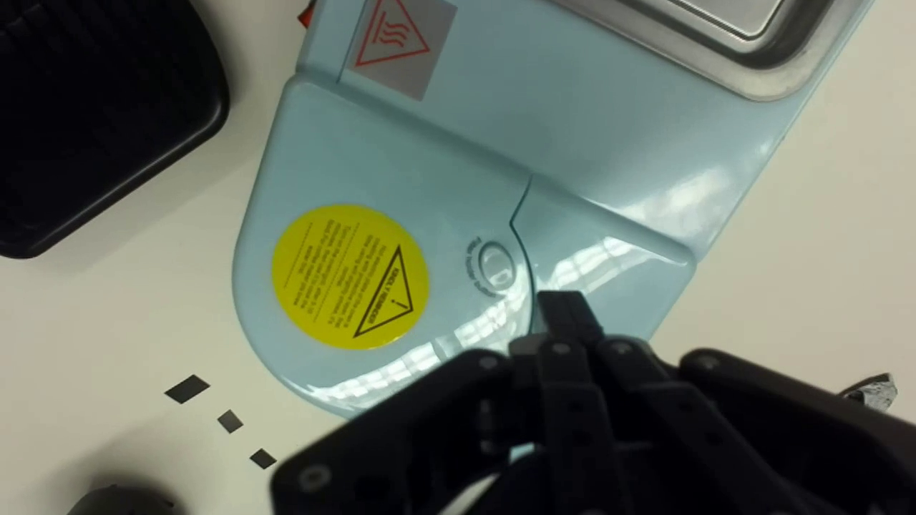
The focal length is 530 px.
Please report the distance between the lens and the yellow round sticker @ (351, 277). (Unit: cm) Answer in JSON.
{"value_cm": 21.2}
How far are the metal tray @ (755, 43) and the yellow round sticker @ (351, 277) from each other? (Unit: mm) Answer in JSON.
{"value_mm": 175}
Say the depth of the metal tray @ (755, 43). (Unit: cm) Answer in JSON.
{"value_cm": 19.2}
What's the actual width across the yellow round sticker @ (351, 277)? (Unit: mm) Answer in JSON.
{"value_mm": 64}
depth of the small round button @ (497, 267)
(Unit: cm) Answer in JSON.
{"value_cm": 20.7}
